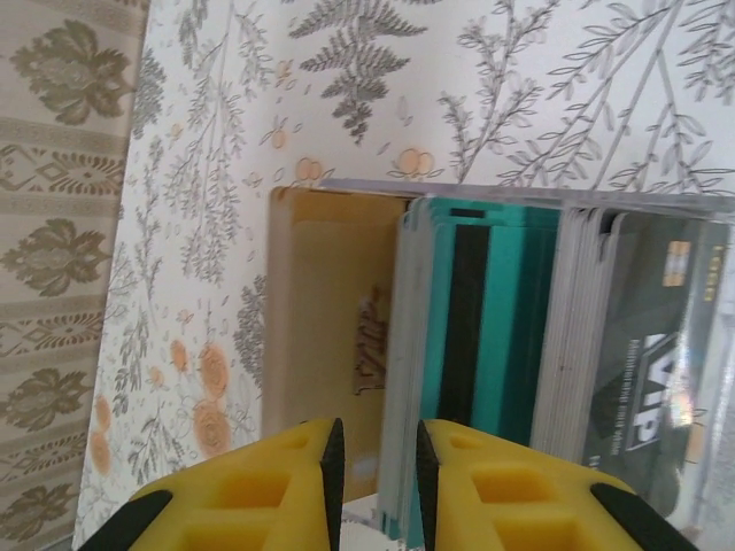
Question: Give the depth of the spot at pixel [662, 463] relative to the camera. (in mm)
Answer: Approximately 114 millimetres

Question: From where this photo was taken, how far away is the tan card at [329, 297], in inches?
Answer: Approximately 4.6 inches

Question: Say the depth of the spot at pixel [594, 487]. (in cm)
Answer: Approximately 6.2 centimetres

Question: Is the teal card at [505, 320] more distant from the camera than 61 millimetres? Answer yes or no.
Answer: Yes

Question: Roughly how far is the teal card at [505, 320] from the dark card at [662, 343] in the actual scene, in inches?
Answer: Approximately 1.4 inches

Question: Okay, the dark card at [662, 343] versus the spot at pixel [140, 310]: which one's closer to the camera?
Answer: The dark card at [662, 343]

